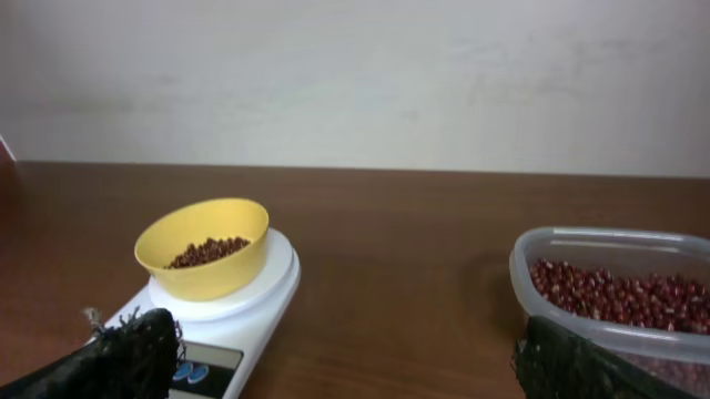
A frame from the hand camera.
Seen from the camera, the pale yellow bowl at [225, 217] lies at a depth of 0.39 m.
The real width of the pale yellow bowl at [225, 217] is roughly 0.11 m.
